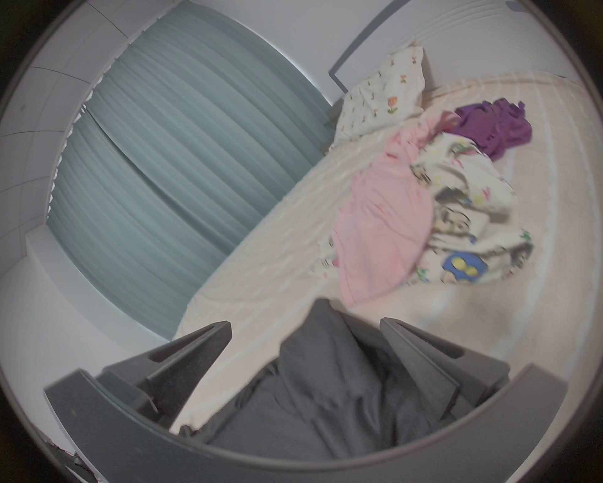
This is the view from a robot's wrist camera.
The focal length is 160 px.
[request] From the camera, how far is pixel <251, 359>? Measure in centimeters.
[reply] 25.3 centimetres
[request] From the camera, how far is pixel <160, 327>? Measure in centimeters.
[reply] 157.7 centimetres
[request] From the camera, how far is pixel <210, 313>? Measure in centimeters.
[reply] 58.3 centimetres
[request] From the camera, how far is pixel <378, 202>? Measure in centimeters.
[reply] 17.9 centimetres
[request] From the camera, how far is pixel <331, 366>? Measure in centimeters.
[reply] 13.9 centimetres
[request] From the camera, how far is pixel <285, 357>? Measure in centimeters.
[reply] 18.1 centimetres
